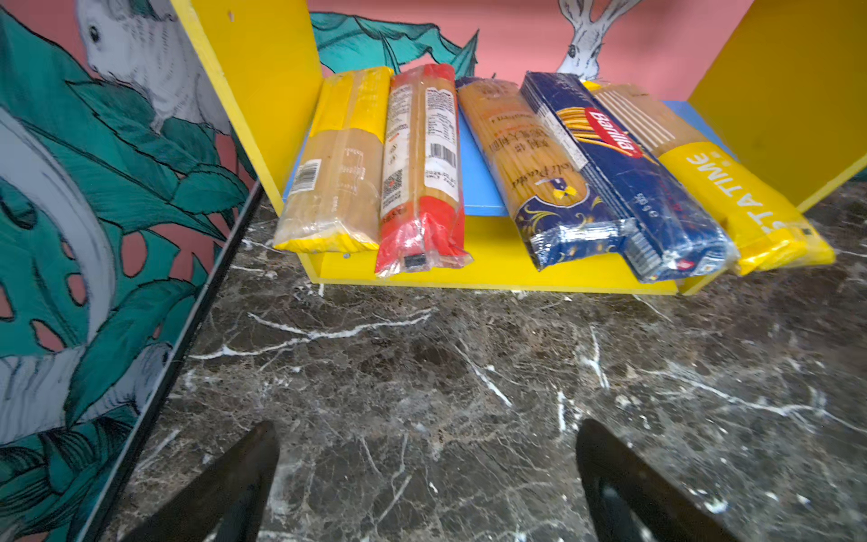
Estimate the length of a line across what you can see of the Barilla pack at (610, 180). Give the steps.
True size ≈ 26.6 cm
Edge pixels: (522, 86), (700, 275)
Size in pixels = √((700 − 522)² + (275 − 86)²) = 260 px
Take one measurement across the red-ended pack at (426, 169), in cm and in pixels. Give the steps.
True size ≈ 7.1 cm
Edge pixels: (383, 173), (460, 166)
Size in pixels = √((460 − 383)² + (173 − 166)²) = 77 px
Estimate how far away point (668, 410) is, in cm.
32.7
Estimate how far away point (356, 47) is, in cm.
45.4
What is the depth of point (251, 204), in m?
0.56
